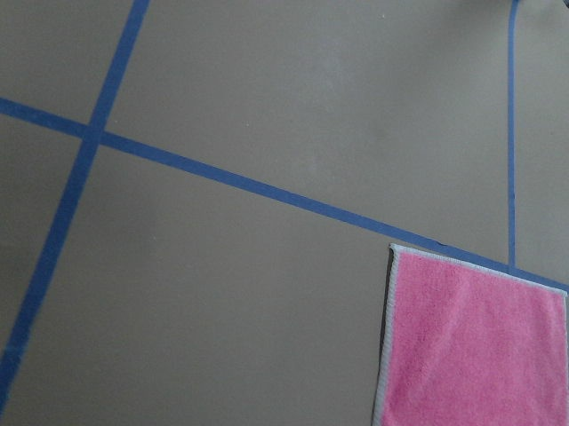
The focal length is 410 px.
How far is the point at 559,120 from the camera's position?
511 mm

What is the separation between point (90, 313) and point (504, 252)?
0.385 metres

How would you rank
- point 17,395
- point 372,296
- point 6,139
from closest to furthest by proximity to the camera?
point 17,395 < point 6,139 < point 372,296

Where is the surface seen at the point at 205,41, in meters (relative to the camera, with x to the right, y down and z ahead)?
(-0.061, -0.135, 0.321)

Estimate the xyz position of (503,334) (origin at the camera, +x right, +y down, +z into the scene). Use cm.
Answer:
(21.0, 11.5, 39.5)

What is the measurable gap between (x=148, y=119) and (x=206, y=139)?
0.043 meters

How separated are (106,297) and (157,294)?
31 millimetres

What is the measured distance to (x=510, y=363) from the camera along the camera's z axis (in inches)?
15.42

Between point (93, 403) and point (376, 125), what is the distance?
30.9 cm

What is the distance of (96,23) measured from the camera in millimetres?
286

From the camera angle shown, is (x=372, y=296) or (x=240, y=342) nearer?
(x=240, y=342)

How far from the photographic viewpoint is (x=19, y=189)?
247mm

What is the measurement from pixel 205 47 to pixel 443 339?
0.316 meters

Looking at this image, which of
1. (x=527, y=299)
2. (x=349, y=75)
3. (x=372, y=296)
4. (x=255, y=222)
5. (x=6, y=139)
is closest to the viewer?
(x=6, y=139)

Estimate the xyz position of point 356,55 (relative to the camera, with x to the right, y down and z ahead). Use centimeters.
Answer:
(6.8, -14.9, 38.5)

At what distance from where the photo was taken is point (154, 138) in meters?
0.289

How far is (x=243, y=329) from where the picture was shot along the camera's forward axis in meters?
0.291

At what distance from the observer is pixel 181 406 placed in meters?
0.265

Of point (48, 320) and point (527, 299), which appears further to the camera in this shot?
point (527, 299)

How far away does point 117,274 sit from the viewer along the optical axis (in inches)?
10.34

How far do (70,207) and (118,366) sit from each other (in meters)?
0.103

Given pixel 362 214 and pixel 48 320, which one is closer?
pixel 48 320

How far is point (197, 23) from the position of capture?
1.051 feet
